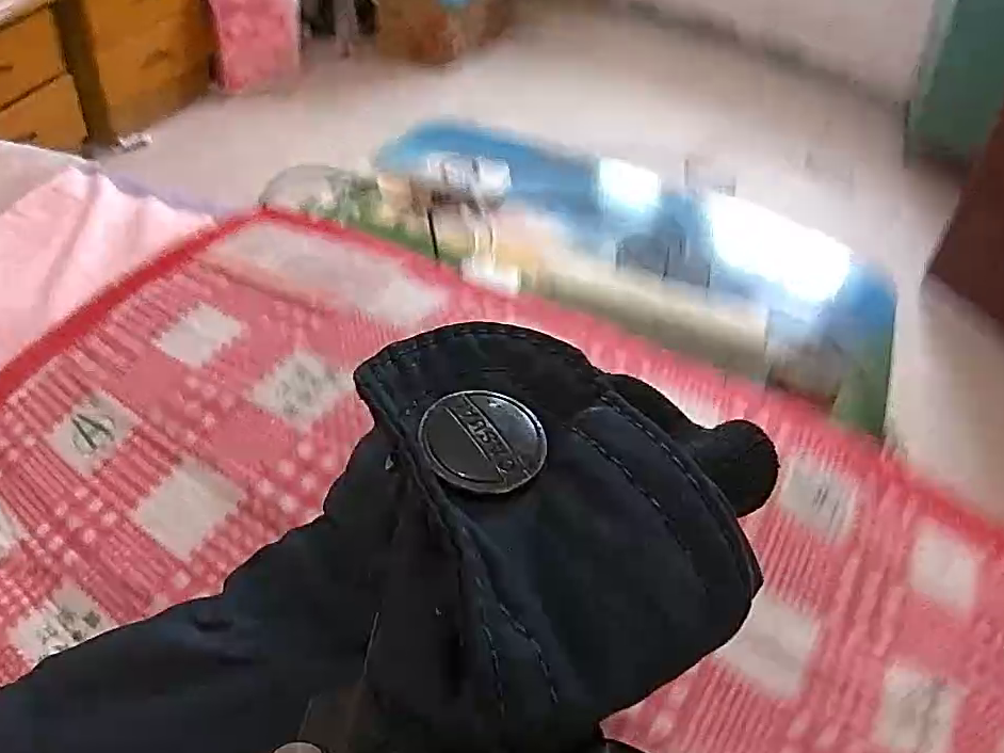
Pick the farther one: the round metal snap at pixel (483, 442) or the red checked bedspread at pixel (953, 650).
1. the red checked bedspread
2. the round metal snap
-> 1.
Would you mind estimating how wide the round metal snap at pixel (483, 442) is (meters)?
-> 0.019 m
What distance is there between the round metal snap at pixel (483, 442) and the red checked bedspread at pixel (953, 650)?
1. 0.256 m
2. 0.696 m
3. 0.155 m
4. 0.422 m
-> 1.
